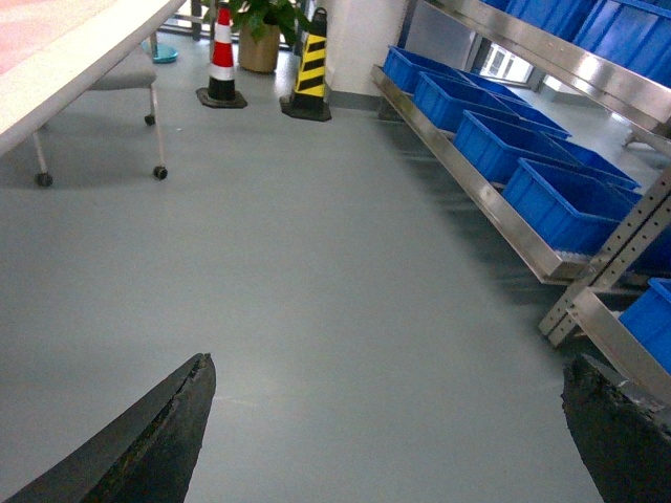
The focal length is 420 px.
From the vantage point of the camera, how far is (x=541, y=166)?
1690 mm

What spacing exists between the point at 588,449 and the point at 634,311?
4.448 ft

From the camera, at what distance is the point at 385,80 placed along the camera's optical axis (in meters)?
2.64

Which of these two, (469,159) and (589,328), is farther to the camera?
(469,159)

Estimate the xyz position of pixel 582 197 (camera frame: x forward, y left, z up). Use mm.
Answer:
(1862, -1069, 280)

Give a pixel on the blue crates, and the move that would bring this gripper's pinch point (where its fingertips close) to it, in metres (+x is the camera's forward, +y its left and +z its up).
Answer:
(524, 152), offset (1.613, -0.737, 0.465)

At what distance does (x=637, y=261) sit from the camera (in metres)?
1.34

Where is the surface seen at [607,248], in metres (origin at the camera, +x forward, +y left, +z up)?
(1.385, -0.878, 0.038)

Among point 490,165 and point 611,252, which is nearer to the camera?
point 611,252

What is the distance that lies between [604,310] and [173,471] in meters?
1.43

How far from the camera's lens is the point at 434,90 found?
84.96 inches

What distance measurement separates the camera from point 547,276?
144.3 cm

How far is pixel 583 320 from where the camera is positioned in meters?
1.31

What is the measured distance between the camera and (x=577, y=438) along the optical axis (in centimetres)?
9.0

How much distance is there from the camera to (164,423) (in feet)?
0.25

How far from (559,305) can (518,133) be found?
975mm

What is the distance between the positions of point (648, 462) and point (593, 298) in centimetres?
141.3

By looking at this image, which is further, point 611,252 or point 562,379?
point 611,252
